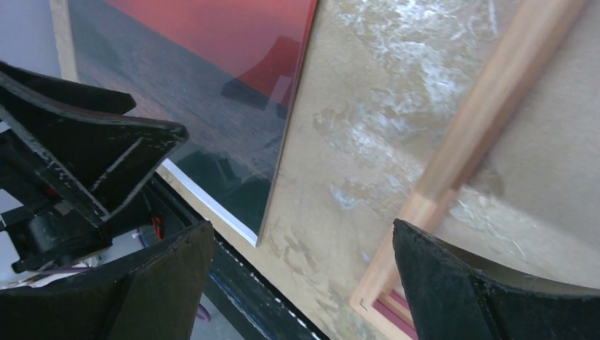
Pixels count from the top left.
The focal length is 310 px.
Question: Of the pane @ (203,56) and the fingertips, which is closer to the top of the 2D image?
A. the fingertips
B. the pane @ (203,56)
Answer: B.

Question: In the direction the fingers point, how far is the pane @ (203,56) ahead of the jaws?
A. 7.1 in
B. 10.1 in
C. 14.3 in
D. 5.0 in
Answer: A.

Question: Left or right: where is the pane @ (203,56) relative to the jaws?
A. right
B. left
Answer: B.

